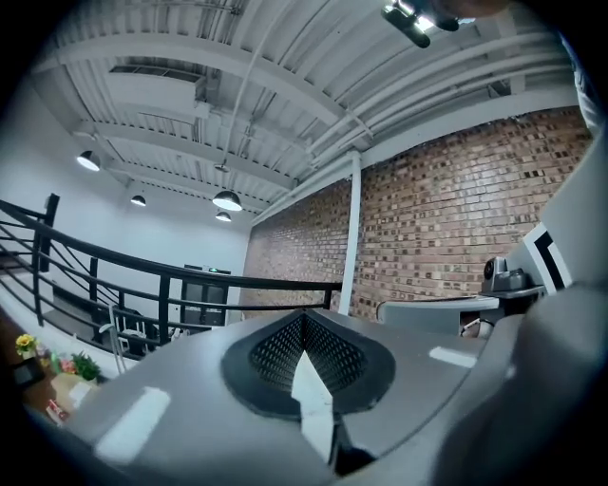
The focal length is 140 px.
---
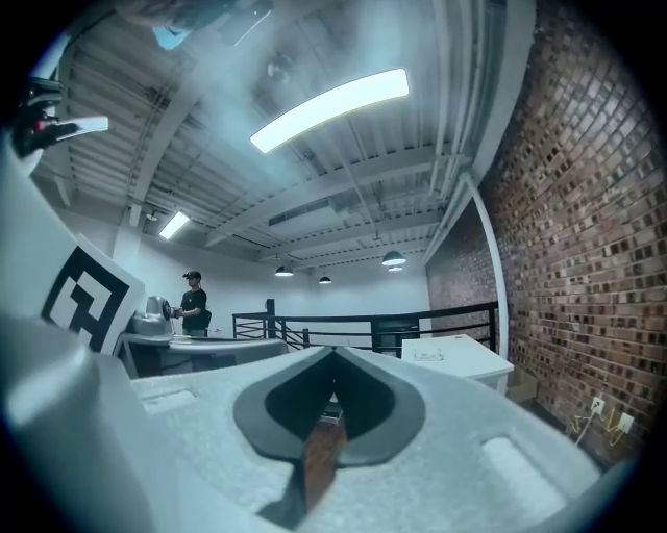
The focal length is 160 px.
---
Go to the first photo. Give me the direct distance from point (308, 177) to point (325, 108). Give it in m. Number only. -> 1.84
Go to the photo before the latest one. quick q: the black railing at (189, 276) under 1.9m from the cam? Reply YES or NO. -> YES
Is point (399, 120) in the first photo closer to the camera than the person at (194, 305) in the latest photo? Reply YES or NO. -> YES
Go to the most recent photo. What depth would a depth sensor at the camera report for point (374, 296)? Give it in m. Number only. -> 6.49
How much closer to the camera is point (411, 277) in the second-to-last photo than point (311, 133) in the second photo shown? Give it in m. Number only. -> 0.52
